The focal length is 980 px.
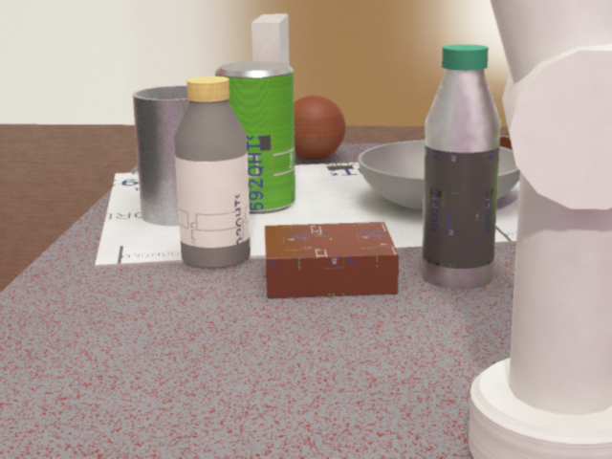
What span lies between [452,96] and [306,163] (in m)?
0.383

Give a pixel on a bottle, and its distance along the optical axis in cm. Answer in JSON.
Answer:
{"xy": [211, 177], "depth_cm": 69.0}

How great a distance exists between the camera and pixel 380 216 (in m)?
0.821

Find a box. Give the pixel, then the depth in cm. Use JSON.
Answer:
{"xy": [330, 260], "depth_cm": 65.0}

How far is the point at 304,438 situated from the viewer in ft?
1.580

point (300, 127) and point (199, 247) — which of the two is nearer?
point (199, 247)

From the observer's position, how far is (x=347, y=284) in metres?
0.655

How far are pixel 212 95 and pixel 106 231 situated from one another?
17.5 centimetres

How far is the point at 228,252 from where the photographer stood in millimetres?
710

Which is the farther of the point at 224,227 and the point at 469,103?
the point at 224,227

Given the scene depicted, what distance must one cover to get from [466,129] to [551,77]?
0.258 meters

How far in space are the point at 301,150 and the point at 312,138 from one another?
0.067 feet

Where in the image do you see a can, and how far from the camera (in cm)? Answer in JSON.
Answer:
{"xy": [265, 130], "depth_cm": 80.7}

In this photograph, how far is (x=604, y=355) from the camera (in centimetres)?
42.3

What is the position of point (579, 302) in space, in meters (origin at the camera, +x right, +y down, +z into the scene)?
(0.116, 0.031, 0.413)

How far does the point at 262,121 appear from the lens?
0.805 meters

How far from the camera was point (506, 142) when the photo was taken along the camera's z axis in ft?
3.343

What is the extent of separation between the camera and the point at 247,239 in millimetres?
722

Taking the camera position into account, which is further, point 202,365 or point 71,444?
point 202,365

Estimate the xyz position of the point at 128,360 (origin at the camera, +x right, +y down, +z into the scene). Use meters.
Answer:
(-0.104, 0.076, 0.570)
